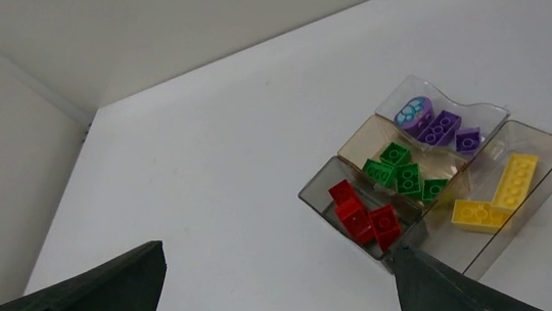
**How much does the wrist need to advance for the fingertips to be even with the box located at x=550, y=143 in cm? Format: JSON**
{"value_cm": 26.5}

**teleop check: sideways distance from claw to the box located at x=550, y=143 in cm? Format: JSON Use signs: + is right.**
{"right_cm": 30.1}

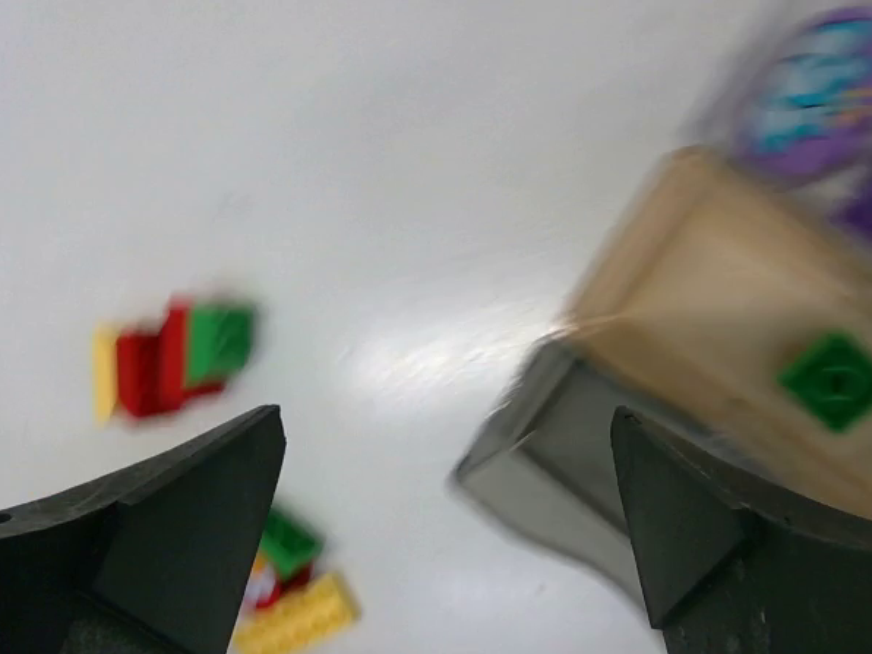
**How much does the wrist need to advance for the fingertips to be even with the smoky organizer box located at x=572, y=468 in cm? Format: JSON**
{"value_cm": 5.6}

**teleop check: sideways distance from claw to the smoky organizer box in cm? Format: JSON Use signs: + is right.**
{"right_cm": 5.7}

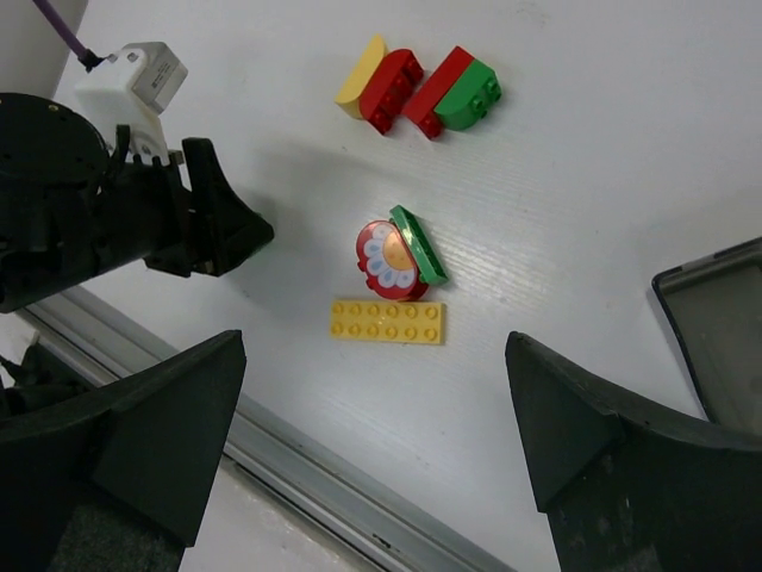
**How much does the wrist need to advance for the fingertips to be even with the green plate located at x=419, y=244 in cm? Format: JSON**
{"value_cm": 16.1}

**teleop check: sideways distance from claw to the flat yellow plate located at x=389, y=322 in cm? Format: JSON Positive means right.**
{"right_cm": 0.4}

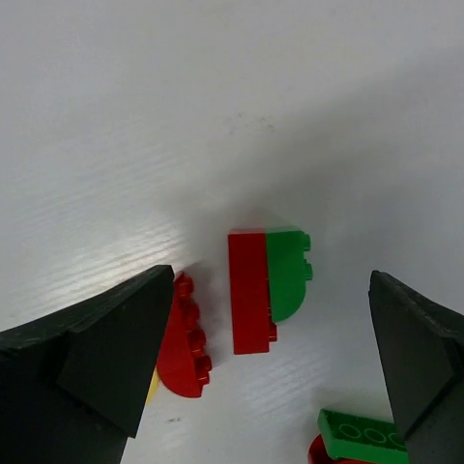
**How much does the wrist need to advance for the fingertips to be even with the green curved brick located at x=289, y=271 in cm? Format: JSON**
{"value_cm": 2.9}

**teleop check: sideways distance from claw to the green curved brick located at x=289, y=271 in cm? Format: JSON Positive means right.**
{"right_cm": 0.9}

